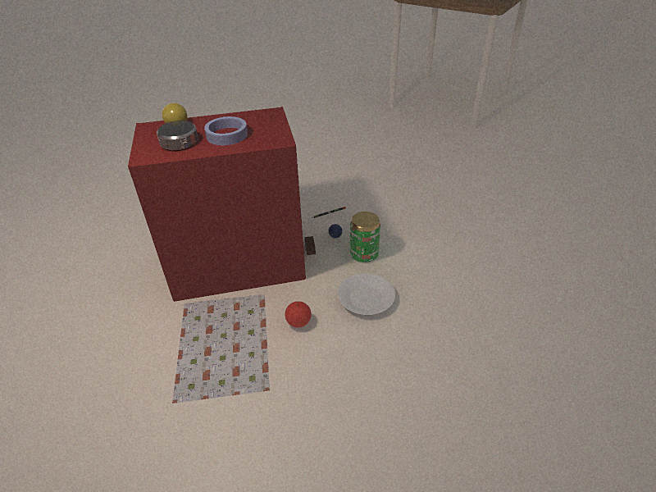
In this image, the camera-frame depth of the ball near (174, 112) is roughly one hundred ten centimetres.
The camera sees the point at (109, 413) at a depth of one hundred two centimetres.
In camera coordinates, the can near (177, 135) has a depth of one hundred three centimetres.
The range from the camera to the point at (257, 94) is two hundred twenty-nine centimetres.
